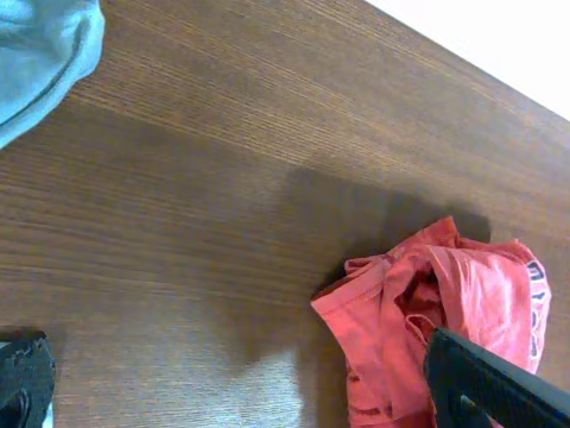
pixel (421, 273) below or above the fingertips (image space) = Above
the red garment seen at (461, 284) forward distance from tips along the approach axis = 13.3 cm
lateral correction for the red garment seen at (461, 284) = Right by 14.3 cm
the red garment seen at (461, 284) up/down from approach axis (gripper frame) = Down by 7.8 cm
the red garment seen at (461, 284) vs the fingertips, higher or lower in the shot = Higher
